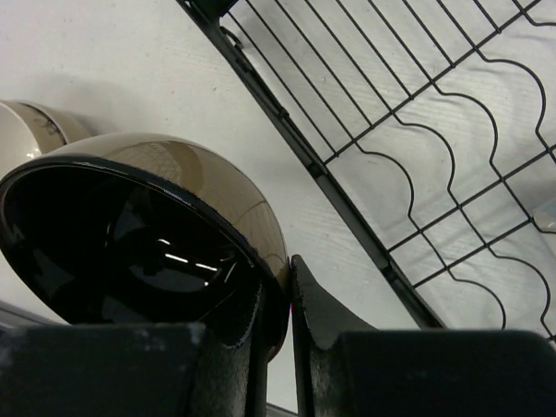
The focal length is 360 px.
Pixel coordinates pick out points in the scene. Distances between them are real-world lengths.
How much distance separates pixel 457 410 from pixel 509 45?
30.5 centimetres

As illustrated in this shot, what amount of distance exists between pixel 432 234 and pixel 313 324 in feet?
0.837

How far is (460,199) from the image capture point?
0.942 ft

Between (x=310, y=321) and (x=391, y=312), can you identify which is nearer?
(x=310, y=321)

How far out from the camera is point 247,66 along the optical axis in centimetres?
25.5

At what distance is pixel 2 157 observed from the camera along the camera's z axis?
1.157 feet

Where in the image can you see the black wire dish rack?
(350, 209)

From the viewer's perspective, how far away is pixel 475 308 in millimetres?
302

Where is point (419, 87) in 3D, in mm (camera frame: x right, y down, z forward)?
(110, -95, 280)

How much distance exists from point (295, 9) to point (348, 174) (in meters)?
0.143

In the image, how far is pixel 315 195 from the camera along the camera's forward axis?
0.326 meters

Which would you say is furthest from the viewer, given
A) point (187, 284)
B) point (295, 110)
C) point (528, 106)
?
point (295, 110)

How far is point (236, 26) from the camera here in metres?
0.317

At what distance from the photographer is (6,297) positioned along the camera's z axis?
1.561 ft

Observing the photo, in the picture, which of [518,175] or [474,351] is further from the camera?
[518,175]

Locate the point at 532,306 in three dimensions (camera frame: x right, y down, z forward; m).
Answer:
(0.207, 0.080, 0.287)

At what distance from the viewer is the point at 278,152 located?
1.078 feet

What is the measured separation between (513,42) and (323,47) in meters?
0.139
